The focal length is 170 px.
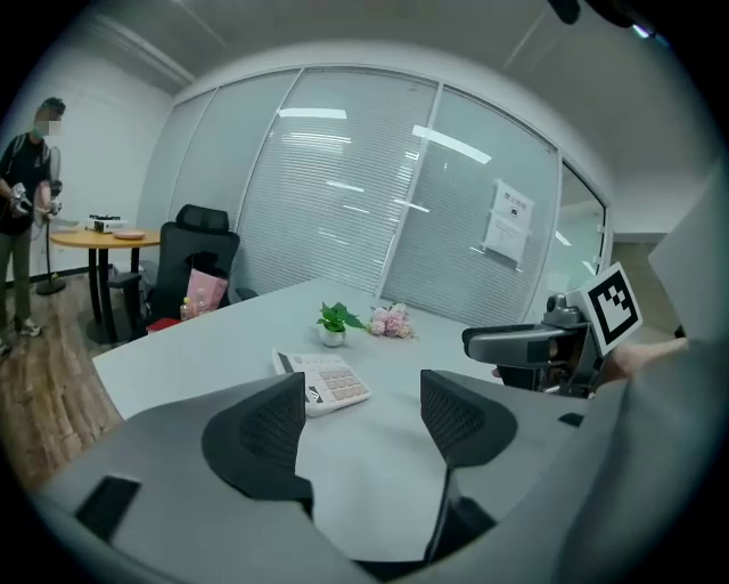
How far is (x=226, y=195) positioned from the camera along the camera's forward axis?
1056mm

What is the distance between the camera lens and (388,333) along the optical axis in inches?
21.64

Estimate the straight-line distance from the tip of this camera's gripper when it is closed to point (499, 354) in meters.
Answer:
0.129

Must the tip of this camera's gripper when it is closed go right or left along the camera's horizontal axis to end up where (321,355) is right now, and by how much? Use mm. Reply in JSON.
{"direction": "left", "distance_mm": 92}

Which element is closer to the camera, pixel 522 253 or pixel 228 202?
pixel 522 253

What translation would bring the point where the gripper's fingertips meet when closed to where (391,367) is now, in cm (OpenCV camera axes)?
(5.7, 13.1, 27.8)

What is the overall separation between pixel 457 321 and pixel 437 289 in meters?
0.273

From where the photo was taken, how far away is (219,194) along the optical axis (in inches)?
41.61

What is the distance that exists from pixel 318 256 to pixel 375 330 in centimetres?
74.3

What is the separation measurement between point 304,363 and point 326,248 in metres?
0.901

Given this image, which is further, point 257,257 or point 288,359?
point 257,257

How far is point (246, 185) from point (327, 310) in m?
1.310

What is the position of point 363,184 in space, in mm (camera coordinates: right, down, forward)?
(0, -669, 980)

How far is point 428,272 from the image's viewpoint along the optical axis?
41.35 inches

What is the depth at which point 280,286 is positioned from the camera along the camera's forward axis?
1.145m

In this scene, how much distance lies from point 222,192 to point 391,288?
1539mm

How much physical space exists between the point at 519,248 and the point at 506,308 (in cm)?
44.6

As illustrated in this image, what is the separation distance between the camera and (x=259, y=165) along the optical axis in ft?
3.286

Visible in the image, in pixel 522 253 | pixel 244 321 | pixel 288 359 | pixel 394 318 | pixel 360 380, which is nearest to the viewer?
pixel 288 359

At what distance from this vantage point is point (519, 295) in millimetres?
1020

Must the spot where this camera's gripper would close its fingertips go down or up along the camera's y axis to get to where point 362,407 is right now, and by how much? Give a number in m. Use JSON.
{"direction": "down", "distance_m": 0.140}

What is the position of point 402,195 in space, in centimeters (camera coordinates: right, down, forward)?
(23.9, -58.8, 97.2)

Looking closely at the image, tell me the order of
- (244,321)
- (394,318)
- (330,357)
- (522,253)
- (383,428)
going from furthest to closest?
(522,253)
(394,318)
(244,321)
(330,357)
(383,428)

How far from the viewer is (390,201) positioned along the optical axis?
0.986 metres

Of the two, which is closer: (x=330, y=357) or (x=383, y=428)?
(x=383, y=428)

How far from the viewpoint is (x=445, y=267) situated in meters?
1.036

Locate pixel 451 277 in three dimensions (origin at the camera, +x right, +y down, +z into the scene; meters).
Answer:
(0.568, -0.084, 1.044)
